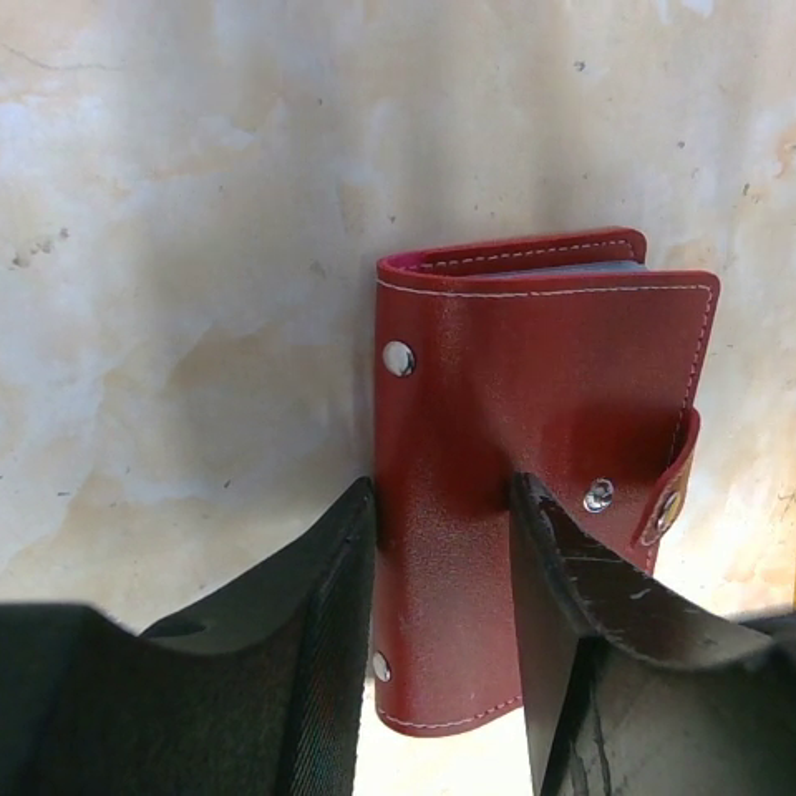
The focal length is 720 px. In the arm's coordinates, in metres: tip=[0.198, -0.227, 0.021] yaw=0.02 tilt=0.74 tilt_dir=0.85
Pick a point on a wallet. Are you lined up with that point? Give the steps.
Wallet: at (538, 340)
Spot straight below the gripper: (444, 491)
Error right in the picture ≈ 0.015 m
Error up in the picture ≈ 0.033 m
Picture right, in the arm's axes = (cos(yaw), sin(yaw)) = (cos(0.02), sin(0.02)) = (1.000, 0.020)
Picture up, in the arm's axes = (-sin(yaw), cos(yaw)) = (-0.020, 1.000)
Move = error right × picture right + error up × picture up = 0.015 × (1.000, 0.020) + 0.033 × (-0.020, 1.000) = (0.014, 0.033) m
Goal = tip + move = (0.198, -0.227) + (0.014, 0.033) = (0.212, -0.194) m
Length of the move = √(0.014² + 0.033²) = 0.036 m
Lined up (within 0.02 m)? 0.036 ≥ 0.02, so no
